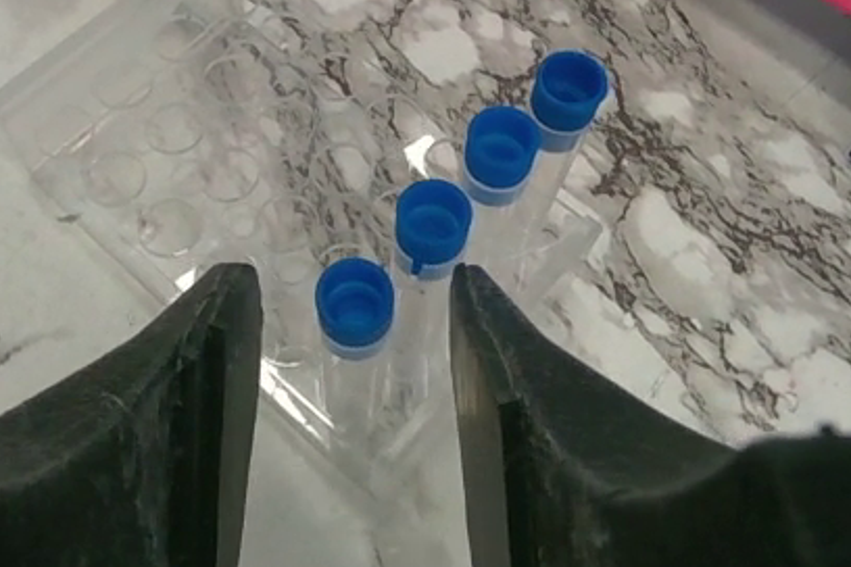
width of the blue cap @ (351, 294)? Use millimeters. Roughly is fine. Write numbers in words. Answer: twelve millimetres
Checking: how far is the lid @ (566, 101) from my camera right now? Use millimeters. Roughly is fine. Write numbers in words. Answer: one hundred sixty-six millimetres
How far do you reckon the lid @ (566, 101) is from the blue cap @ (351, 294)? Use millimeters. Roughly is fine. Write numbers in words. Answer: fifty-five millimetres
